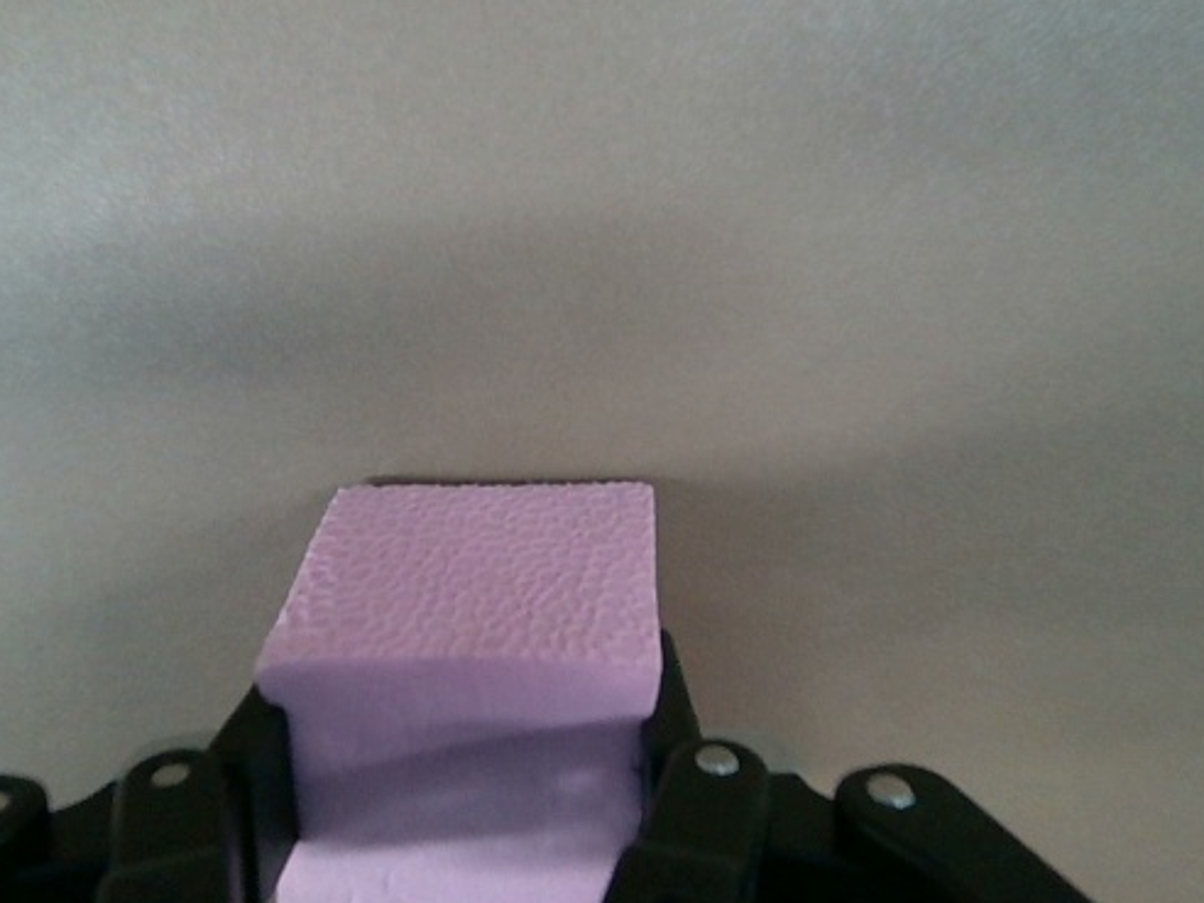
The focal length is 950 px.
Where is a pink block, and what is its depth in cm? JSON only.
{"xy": [461, 664], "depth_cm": 12.6}
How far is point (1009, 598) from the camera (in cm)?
17.9
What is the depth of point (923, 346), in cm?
17.1
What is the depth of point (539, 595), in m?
0.139
